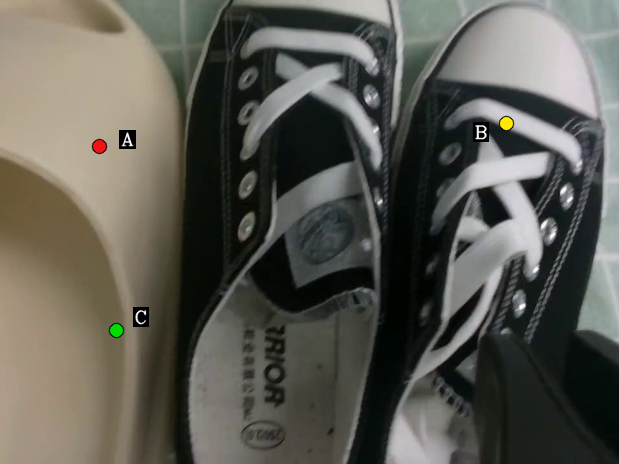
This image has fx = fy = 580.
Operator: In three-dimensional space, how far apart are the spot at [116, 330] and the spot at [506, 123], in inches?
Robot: 7.1
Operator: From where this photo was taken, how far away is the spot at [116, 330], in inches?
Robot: 9.9
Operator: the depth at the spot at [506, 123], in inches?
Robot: 8.6
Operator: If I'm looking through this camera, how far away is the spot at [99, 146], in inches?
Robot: 9.0
